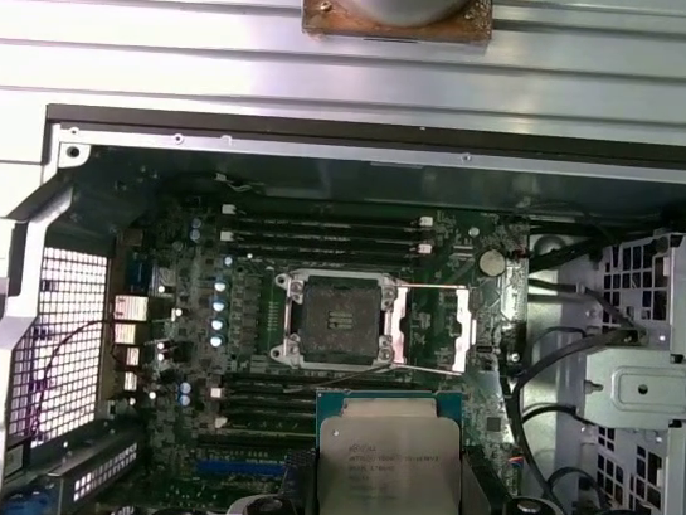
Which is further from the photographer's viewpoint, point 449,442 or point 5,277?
point 5,277

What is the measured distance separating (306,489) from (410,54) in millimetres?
385

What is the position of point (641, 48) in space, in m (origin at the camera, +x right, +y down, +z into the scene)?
(0.259, -0.181, 0.426)

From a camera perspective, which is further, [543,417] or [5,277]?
[543,417]

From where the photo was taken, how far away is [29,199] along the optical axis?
0.813 ft

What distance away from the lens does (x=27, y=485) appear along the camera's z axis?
10.26 inches

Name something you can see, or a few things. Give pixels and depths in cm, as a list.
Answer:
- cpu (389,474): 14.9 cm

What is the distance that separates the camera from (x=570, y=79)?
1.389 feet

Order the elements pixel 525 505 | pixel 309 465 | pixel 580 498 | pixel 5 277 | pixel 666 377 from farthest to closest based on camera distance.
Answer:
pixel 580 498, pixel 666 377, pixel 5 277, pixel 309 465, pixel 525 505

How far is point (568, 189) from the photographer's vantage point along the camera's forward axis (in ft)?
0.944

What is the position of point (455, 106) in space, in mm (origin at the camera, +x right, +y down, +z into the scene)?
(95, -127, 422)

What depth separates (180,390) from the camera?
1.237 ft

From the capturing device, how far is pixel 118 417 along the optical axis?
1.201 feet

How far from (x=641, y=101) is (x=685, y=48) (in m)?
0.063

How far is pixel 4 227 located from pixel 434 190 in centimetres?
24.0

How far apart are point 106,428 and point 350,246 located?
0.718 feet

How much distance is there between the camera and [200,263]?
388mm

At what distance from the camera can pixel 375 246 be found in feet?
1.266
